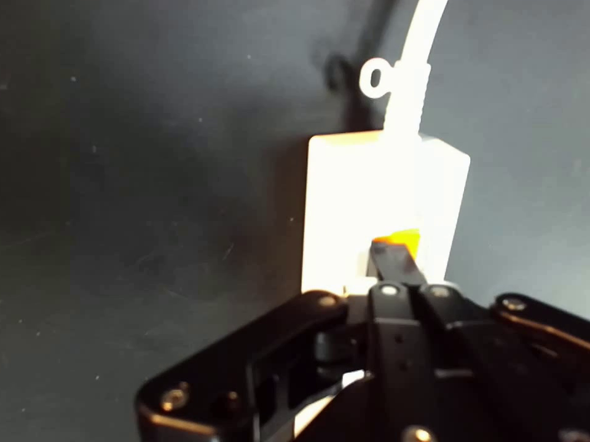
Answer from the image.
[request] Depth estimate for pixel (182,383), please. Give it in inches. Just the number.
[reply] 3.5
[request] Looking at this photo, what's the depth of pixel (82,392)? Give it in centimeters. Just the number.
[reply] 18.8
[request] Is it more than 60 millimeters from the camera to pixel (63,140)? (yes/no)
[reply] Yes.
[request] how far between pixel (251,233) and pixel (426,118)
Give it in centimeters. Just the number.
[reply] 9.2
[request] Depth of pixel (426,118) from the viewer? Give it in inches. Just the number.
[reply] 7.8
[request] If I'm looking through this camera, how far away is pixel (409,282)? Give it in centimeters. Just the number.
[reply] 13.6
